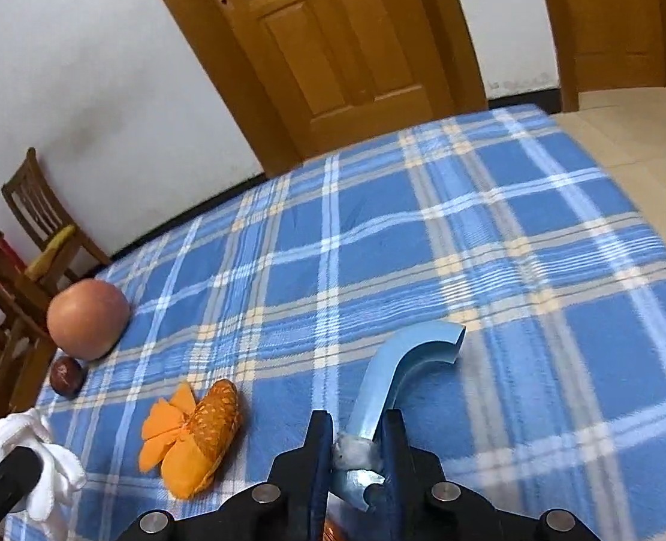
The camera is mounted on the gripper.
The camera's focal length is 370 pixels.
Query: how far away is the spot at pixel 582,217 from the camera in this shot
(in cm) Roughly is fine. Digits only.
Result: 17
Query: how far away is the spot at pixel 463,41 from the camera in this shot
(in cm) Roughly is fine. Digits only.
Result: 116
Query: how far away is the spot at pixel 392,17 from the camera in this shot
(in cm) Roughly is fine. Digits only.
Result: 129
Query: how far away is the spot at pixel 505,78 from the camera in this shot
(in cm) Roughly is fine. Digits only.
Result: 125
